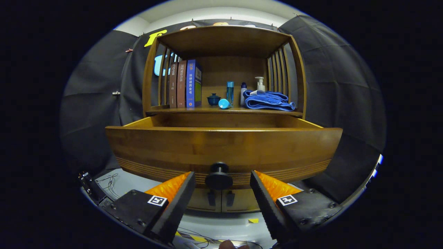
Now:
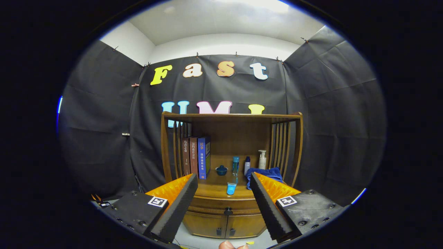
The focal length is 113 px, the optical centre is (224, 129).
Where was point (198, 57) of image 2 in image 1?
[192, 21]
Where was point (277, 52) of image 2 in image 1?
[272, 22]
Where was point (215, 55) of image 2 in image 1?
[210, 19]
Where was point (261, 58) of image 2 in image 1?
[255, 22]
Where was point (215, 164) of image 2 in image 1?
[207, 97]
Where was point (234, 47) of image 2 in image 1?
[229, 15]
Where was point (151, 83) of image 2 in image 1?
[145, 45]
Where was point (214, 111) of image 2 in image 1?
hidden
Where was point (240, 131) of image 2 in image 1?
[234, 63]
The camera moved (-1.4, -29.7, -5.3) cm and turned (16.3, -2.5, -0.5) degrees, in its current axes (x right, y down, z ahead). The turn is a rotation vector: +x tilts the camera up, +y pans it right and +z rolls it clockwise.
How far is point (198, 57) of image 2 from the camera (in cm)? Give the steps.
Match in image 1: (192, 21)
Lens distortion: too large to triangulate
Depth by eye ≈ 127.4 cm
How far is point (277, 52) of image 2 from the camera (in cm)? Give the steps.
Match in image 1: (272, 22)
Lens distortion: too large to triangulate
Depth by eye ≈ 130.7 cm
